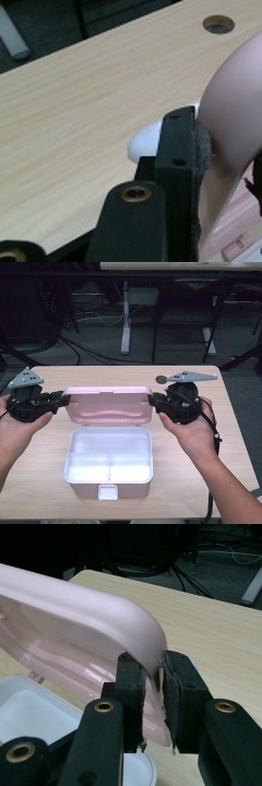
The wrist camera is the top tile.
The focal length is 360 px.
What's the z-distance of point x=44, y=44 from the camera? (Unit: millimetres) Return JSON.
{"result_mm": 1550}

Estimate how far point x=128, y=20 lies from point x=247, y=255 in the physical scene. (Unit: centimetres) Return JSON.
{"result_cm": 145.9}

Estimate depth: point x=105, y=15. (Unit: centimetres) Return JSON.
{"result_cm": 159.2}

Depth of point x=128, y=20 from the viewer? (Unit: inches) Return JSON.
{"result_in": 61.2}

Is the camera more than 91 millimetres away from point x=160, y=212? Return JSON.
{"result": false}

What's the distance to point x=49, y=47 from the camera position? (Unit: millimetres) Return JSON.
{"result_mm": 1533}

